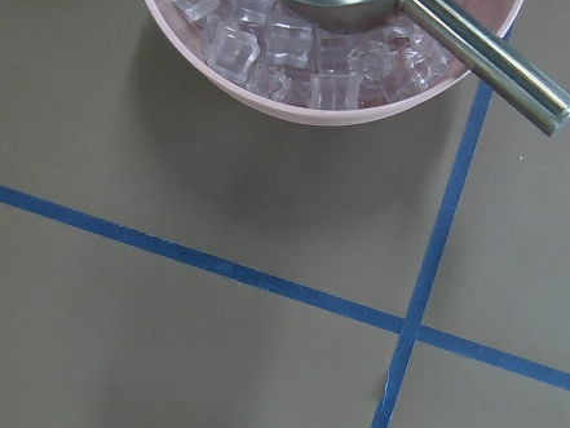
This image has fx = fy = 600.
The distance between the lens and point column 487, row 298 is 37cm.
